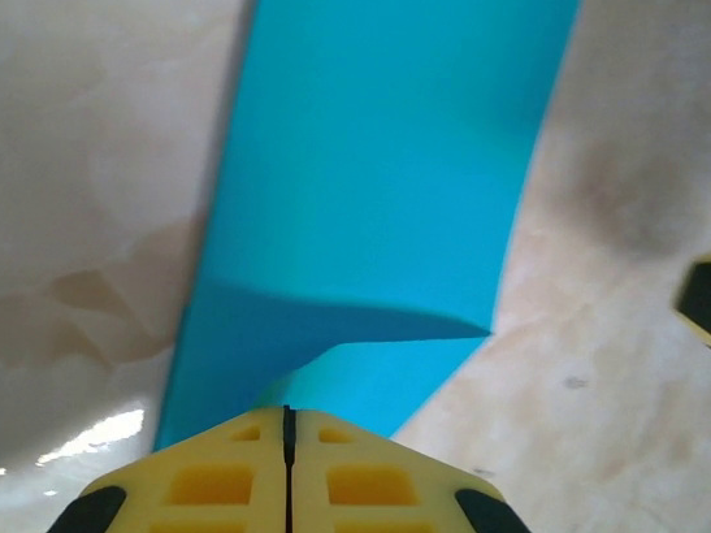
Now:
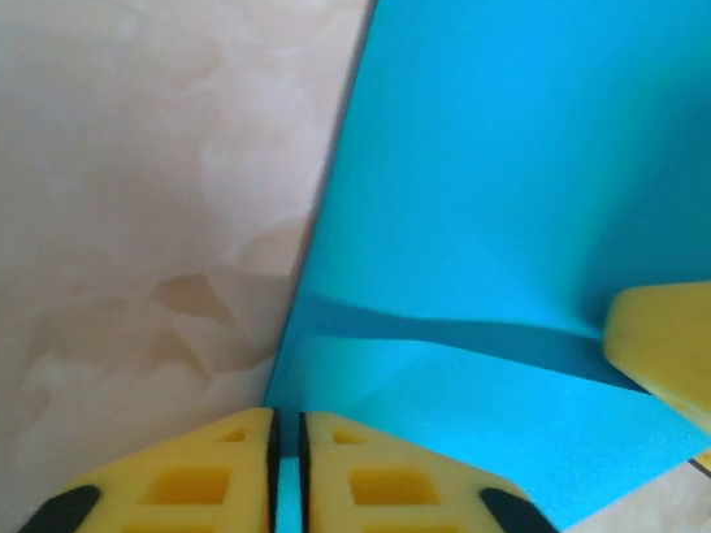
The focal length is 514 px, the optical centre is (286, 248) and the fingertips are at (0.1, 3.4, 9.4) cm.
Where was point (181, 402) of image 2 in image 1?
[84, 392]
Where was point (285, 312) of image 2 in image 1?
[182, 303]
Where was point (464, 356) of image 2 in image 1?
[367, 338]
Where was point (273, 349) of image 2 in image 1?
[173, 337]
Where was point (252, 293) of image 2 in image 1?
[147, 286]
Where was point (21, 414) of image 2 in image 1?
out of view
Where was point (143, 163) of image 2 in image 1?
[33, 169]
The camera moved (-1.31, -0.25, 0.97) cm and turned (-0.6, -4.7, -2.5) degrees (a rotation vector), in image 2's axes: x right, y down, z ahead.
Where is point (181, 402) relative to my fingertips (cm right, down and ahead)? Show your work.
Same point in image 1: (84, 392)
Lens distortion: small
With the camera's turn undone = (84, 392) rotated by (0.6, 4.7, 2.5) degrees = (126, 374)
Disparity in x = 126 − 181 = -55 px
Pixels from centre = 126 − 286 = -160 px
Depth = (focal length × move right − pixels from centre × move ahead) / disparity = (514 × (-1.31) − (-160) × 0.97) / (-55) = (-673.34 − (-155.2)) / (-55) = -518.14 / (-55) = 9.4 cm
Right of the camera = (x − centre x) × depth / focal length = (181 − 286) × 9.4 / 514 = -1.9 cm
Down from the camera = (y − centre y) × depth / focal length = (402 − 248) × 9.4 / 514 = 2.8 cm
Offset = (right, down, depth) − fingertips = (-1.9, 2.8, 9.4) − (0.1, 3.4, 9.4) = (-2.0, -0.6, 0.0) cm
Would the fingertips close on that exact spot? maybe
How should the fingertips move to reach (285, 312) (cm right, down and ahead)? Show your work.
Same point in image 1: (182, 303)
Lens distortion: small
With the camera's turn undone = (182, 303) rotated by (0.6, 4.7, 2.5) degrees = (223, 293)
Disparity in x = 223 − 285 = -62 px
Pixels from centre = 223 − 286 = -63 px
Depth = (focal length × move right − pixels from centre × move ahead) / disparity = (514 × (-1.31) − (-63) × 0.97) / (-62) = (-673.34 − (-61.11)) / (-62) = -612.23 / (-62) = 9.9 cm
Right of the camera = (x − centre x) × depth / focal length = (285 − 286) × 9.9 / 514 = 0.0 cm
Down from the camera = (y − centre y) × depth / focal length = (312 − 248) × 9.9 / 514 = 1.2 cm
Offset = (right, down, depth) − fingertips = (0.0, 1.2, 9.9) − (0.1, 3.4, 9.4) = (-0.1, -2.2, 0.5) cm
Would the fingertips close on that exact spot? maybe
